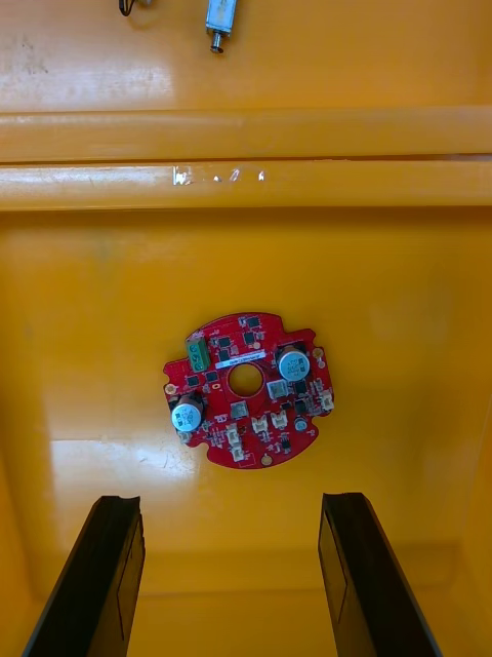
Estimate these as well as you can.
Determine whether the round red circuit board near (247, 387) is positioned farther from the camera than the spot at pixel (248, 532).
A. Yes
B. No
B.
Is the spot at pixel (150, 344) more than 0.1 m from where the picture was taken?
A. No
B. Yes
B.
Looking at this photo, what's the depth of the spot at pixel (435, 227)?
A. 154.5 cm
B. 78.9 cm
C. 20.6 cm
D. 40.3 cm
C.
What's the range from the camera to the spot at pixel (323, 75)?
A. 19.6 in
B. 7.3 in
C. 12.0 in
B.
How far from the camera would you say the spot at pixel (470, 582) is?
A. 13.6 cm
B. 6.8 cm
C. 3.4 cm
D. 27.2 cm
D.
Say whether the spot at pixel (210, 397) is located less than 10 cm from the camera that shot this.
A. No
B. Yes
A.
